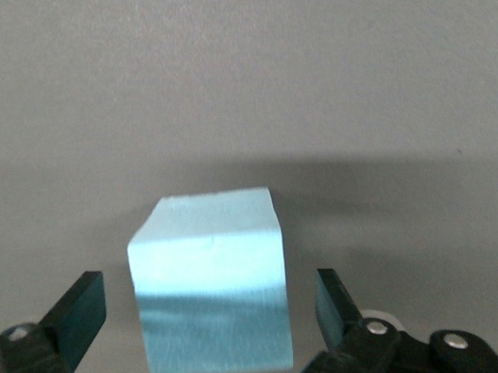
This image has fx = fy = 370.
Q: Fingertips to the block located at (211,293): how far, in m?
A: 0.030 m
